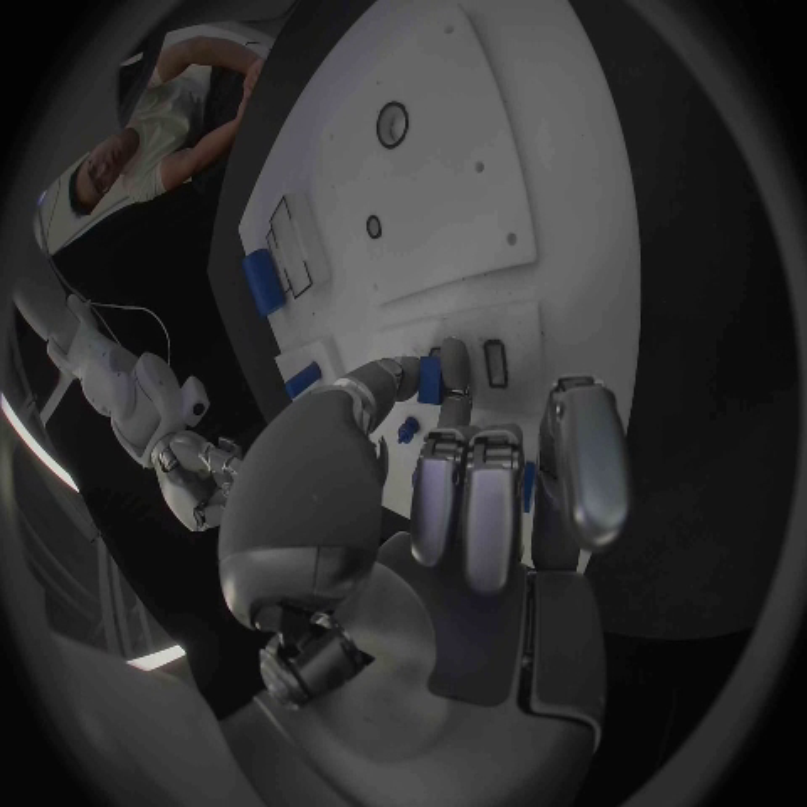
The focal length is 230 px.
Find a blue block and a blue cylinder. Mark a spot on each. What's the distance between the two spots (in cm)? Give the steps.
Blue block: at (259, 268), depth ≈ 20.1 cm
Blue cylinder: at (303, 379), depth ≈ 21.5 cm
Offset across the image ≈ 11.3 cm
Depth offset = 21.5 - 20.1 = 1.4 cm
Distance = sqrt(offset across the image^2 + depth offset^2) = sqrt(11.3^2 + 1.4^2) = 11.4 cm
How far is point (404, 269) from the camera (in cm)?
12.8
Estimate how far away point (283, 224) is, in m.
0.15
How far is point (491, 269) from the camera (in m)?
0.10
